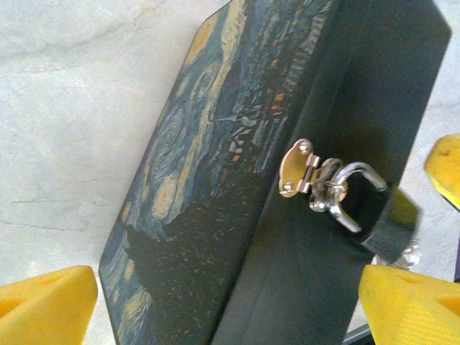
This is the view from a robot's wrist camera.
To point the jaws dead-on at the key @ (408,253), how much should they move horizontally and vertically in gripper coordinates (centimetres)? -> Shift 8.8 centimetres right and 2.2 centimetres down.
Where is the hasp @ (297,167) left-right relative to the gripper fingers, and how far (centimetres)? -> 2.6 centimetres right, approximately.
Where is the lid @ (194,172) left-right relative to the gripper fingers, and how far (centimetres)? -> 1.8 centimetres left, approximately.
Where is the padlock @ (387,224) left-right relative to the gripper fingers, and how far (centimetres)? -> 7.2 centimetres right, approximately.
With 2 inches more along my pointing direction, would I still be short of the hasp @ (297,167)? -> No
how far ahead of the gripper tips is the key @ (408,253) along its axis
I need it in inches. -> About 1.4 inches, forward only.
